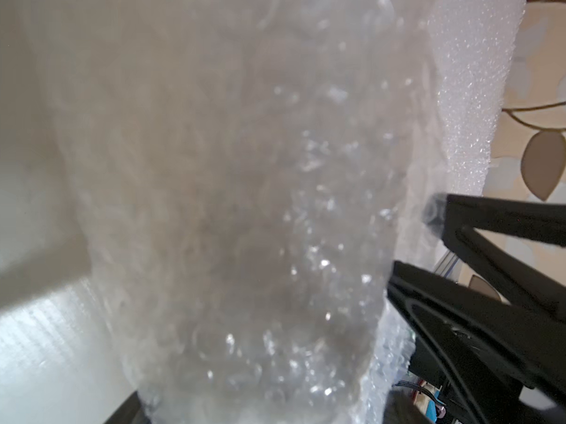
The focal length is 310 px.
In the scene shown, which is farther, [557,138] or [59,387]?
[557,138]

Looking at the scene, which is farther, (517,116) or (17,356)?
(517,116)

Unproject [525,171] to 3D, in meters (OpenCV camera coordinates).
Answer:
(0.405, -0.062, 0.547)

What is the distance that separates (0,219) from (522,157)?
66.4 cm

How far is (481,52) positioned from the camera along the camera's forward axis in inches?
14.39

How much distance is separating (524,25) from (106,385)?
639 mm

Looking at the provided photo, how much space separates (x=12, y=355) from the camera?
98 millimetres

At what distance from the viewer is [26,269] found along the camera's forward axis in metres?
0.095

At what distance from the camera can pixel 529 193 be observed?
555mm

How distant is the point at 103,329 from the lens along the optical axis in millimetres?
119

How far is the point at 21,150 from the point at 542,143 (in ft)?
2.143

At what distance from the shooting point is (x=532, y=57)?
488 millimetres

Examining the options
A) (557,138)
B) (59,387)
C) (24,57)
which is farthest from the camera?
(557,138)

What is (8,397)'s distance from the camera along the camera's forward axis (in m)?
0.100

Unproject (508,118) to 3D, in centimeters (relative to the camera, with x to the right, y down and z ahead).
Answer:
(36.6, -14.1, 53.6)

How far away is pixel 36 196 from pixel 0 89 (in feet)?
0.093

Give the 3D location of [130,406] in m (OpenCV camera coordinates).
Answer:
(-0.041, 0.049, 0.080)

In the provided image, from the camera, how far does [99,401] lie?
0.410 ft

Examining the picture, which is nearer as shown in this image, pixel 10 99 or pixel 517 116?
pixel 10 99

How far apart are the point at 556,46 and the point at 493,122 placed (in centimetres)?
11.2

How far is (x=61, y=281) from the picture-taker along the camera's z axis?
103mm

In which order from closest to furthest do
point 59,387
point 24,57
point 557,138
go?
point 24,57 → point 59,387 → point 557,138

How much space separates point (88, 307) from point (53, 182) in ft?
0.150
